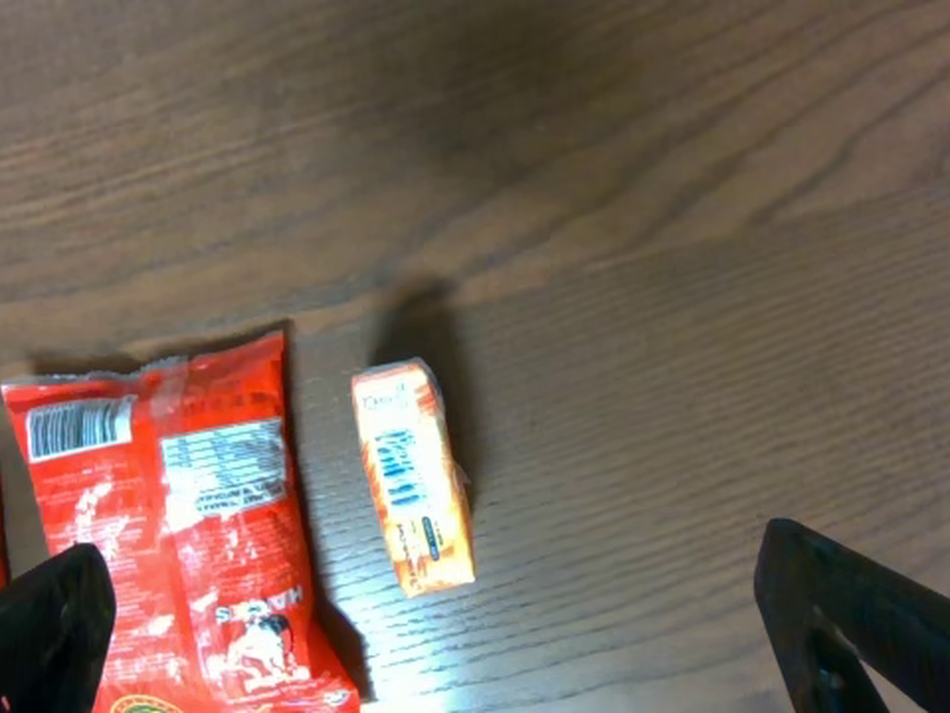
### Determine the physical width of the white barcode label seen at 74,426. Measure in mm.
19 mm.

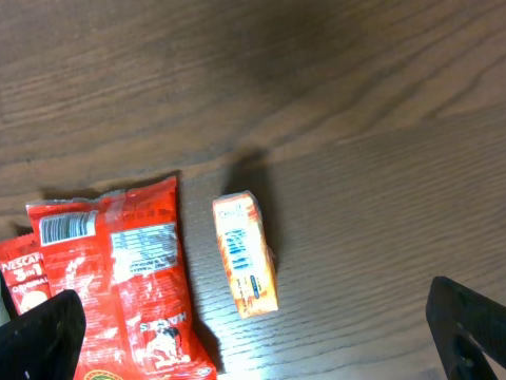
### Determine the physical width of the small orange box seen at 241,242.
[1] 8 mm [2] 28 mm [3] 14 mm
2

